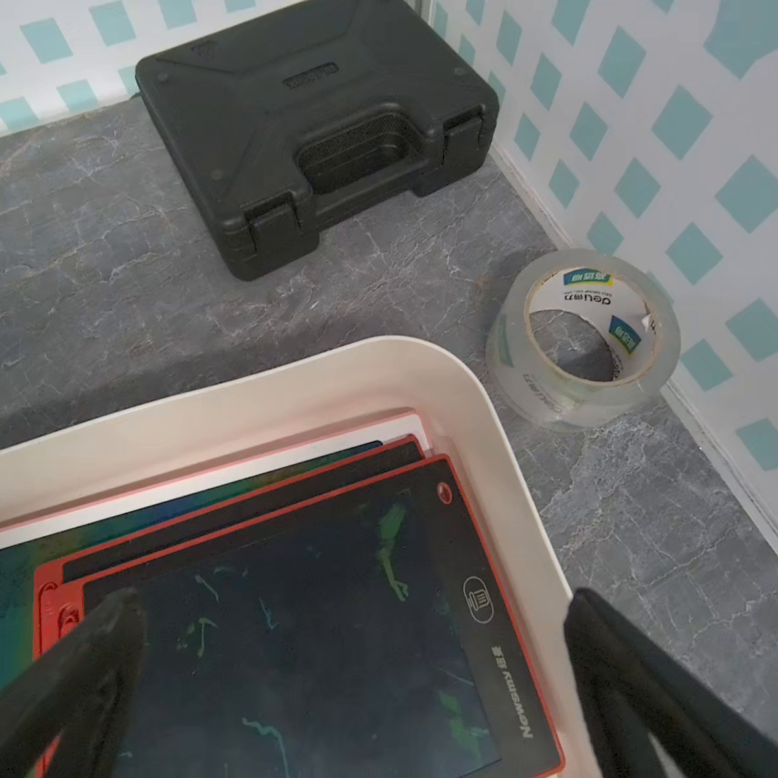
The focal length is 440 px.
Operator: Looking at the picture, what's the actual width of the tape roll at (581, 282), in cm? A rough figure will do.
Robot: It measures about 12 centimetres.
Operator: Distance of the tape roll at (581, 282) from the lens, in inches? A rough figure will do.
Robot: I'd say 12 inches.
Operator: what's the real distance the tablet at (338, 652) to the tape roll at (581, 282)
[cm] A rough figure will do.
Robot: roughly 26 centimetres
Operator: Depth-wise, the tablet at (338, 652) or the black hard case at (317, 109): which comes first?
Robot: The tablet sits closer.
